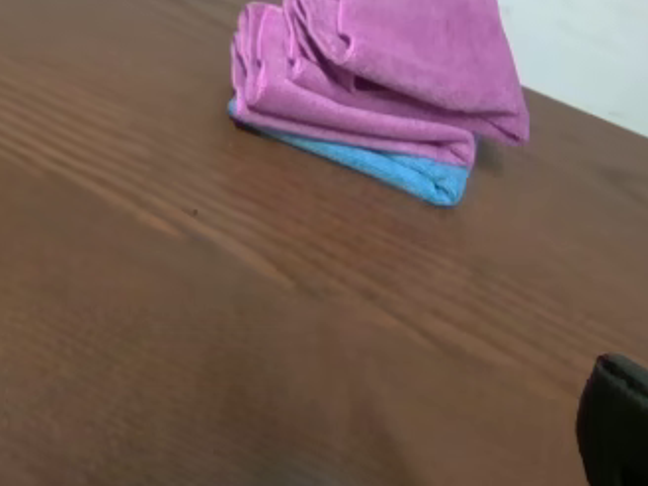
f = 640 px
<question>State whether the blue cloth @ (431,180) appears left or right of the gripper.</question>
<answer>Right</answer>
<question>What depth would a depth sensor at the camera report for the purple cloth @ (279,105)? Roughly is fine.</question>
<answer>389 mm</answer>
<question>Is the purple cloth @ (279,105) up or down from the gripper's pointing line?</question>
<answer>Down</answer>
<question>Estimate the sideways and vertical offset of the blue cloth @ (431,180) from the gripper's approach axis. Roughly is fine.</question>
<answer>Right 94 mm, down 118 mm</answer>
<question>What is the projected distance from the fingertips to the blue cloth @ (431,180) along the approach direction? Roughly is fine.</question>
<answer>283 mm</answer>
